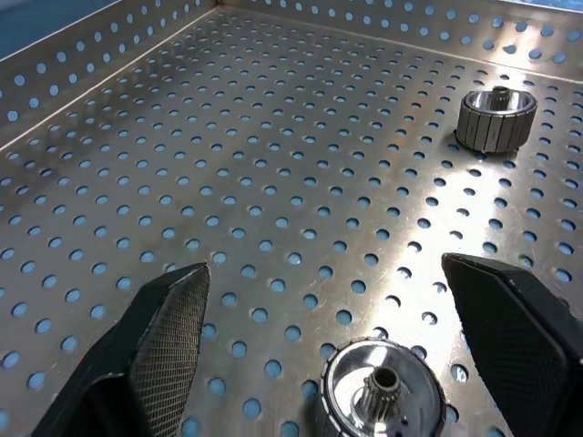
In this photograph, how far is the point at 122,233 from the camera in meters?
0.19

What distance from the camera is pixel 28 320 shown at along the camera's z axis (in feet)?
0.54

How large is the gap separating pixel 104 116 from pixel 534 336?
27.9 centimetres

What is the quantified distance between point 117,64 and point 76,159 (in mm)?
104

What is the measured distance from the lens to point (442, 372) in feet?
0.46

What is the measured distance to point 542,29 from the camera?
25.5 centimetres

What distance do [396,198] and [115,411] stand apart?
0.558 feet

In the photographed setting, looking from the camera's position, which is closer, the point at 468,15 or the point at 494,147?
the point at 494,147

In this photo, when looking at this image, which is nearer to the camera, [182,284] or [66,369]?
[182,284]

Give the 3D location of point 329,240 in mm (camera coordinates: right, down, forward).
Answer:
(19, 10, 185)

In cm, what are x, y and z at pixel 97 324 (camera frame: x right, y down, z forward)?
(-8.8, 4.7, 16.2)

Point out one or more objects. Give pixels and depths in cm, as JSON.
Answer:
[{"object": "roller", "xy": [383, 401], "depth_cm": 12.1}]

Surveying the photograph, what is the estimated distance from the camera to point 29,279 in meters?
0.18

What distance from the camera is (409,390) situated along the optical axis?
0.13 meters

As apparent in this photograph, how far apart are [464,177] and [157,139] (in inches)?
7.63

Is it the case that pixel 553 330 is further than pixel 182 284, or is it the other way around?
pixel 182 284

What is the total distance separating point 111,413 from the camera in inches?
2.38

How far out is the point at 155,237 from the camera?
0.19m
